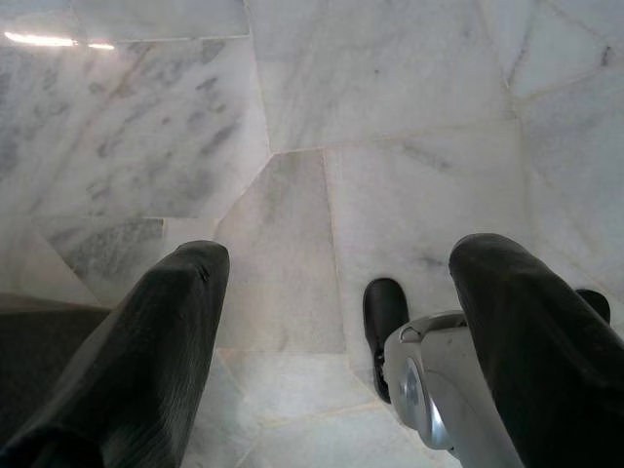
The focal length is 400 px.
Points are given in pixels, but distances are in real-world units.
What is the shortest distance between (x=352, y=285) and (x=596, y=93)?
49.1 cm

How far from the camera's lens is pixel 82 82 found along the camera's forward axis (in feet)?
2.31

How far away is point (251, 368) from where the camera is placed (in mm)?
649

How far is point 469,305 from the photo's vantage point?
94 mm

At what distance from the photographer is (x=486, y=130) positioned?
0.64m

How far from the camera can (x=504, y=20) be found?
2.096 ft

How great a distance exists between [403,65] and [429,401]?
55.1 centimetres

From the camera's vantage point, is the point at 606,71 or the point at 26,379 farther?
the point at 606,71

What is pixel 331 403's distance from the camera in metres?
0.63

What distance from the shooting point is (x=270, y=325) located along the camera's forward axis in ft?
2.13

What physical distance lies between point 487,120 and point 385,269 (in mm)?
291

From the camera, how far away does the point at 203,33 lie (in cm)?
68.2

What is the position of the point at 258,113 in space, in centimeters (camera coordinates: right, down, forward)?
(-9.2, -20.1, 66.9)

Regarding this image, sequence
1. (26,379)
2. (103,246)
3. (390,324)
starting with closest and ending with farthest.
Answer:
(26,379) → (390,324) → (103,246)

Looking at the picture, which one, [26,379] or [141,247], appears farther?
[141,247]

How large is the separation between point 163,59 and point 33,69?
0.24 meters

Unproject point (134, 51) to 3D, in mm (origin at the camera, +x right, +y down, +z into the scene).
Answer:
(-315, -319, 694)

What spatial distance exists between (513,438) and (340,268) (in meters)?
0.57

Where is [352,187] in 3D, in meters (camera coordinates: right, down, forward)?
(0.063, -0.073, 0.649)

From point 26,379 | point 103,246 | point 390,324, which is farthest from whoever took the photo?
point 103,246

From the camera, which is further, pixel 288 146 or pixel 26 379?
pixel 288 146

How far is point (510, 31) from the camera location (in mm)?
637

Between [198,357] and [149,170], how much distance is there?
67.4cm
